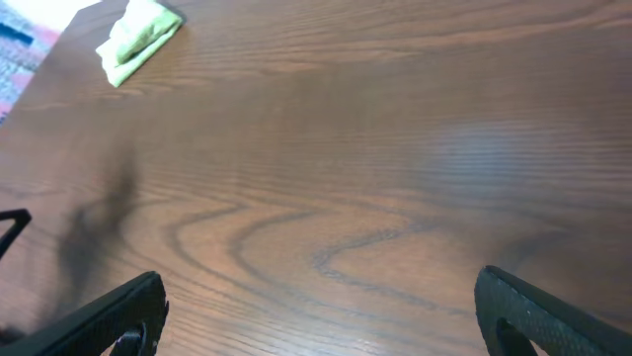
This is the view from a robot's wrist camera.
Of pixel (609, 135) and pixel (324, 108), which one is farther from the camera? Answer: Pixel (324, 108)
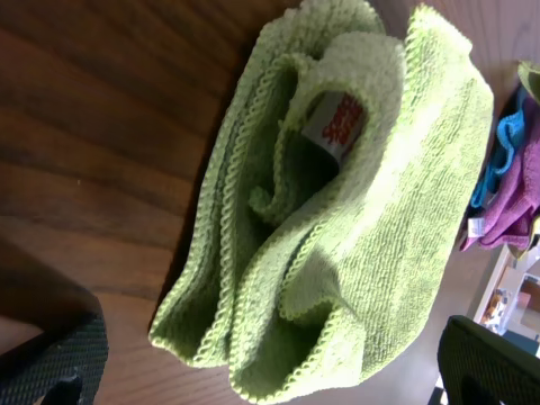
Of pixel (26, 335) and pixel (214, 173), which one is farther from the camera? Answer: Pixel (214, 173)
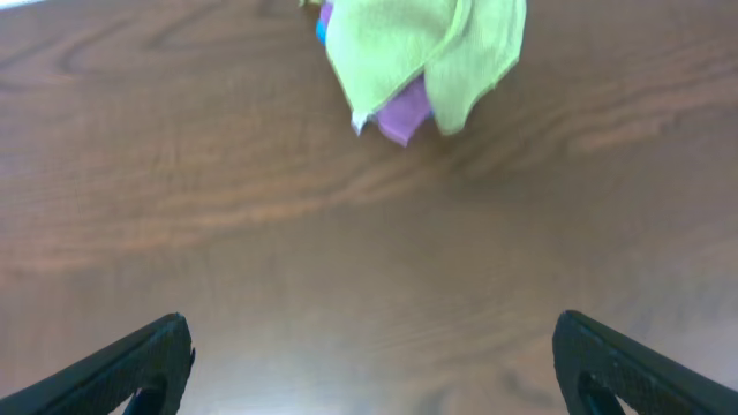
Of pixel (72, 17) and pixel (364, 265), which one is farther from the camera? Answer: Pixel (72, 17)
